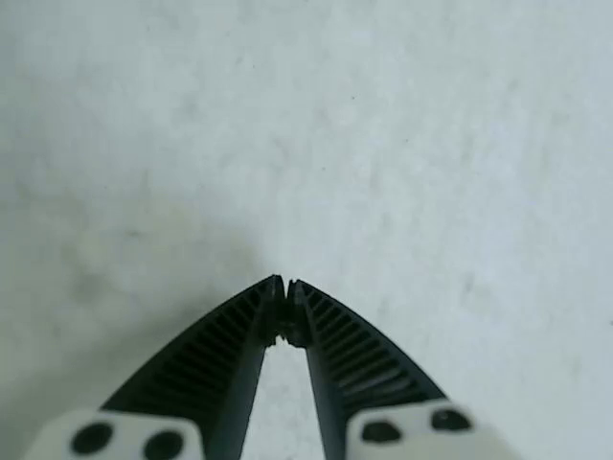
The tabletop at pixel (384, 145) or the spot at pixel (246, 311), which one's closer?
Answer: the spot at pixel (246, 311)
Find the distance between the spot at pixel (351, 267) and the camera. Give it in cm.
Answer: 15.7 centimetres
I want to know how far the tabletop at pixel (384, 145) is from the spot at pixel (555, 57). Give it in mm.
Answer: 100 millimetres
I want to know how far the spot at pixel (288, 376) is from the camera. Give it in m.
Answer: 0.148 metres
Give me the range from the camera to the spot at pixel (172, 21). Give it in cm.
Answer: 13.8 centimetres
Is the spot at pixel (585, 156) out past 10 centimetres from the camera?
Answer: yes
